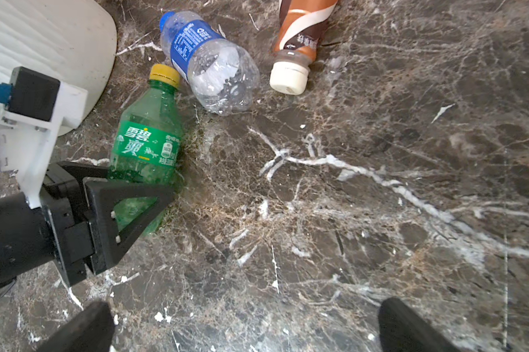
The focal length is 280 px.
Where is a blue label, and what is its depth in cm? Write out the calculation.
Position in the image: (197, 31)
Edge pixels: (174, 65), (209, 25)
Size in the image = sqrt((209 - 174)^2 + (65 - 25)^2) = 53 px
Physical size ≈ 5.0 cm
Distance from the camera = focal length * physical size / size in the image = 280 * 5.0 / 53 = 26.4 cm
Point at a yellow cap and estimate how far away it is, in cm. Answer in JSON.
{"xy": [161, 72], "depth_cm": 27.8}
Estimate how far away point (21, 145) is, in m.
0.20
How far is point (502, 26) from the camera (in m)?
0.19
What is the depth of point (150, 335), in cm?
27.1
